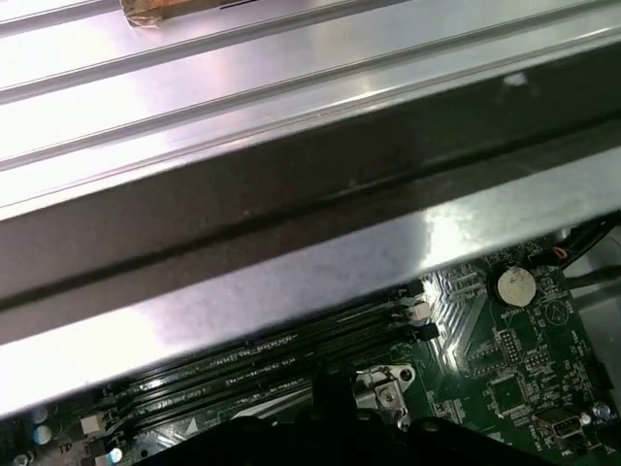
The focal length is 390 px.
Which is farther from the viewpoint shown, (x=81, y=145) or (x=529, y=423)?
(x=81, y=145)

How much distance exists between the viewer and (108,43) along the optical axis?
21.7 cm

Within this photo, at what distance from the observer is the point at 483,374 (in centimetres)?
18.8

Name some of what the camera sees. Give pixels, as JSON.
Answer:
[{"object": "case wall", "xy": [291, 194]}]

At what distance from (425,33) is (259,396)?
22.5 centimetres

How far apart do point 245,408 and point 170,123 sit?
0.506ft

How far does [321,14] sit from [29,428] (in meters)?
0.263

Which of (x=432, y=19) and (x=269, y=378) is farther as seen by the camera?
(x=432, y=19)

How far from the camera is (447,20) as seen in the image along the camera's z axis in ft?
0.766

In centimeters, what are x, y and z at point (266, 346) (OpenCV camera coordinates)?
(-2.0, 5.1, 18.1)

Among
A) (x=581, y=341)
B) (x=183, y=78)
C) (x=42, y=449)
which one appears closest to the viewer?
(x=42, y=449)

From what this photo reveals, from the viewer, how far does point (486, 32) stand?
0.234 m

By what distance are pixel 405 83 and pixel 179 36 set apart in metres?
0.134

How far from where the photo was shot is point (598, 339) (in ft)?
0.684

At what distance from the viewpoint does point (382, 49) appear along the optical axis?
22.8cm

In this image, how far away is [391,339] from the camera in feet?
0.604

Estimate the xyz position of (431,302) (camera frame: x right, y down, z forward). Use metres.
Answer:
(0.061, 0.032, 0.191)

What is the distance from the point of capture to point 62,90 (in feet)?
0.693
